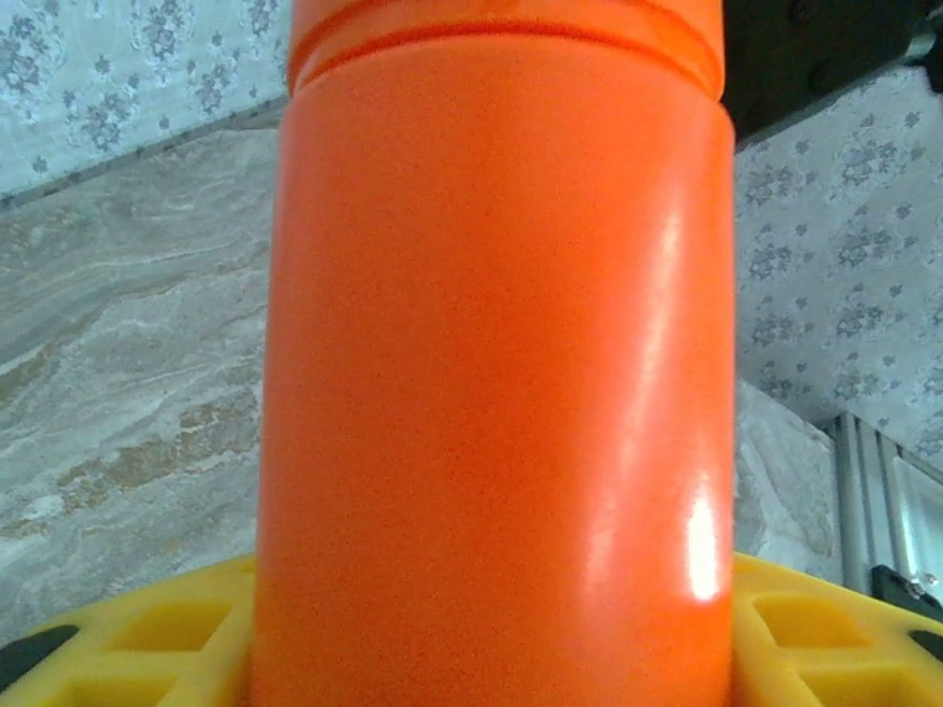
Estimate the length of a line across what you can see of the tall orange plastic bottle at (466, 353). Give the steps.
True size ≈ 4.7 cm
Endpoints: (267, 353), (733, 353)
Size in the image = 733 - 267 = 466 px
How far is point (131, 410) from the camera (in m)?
0.352
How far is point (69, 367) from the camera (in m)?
0.353
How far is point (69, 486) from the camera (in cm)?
31.2
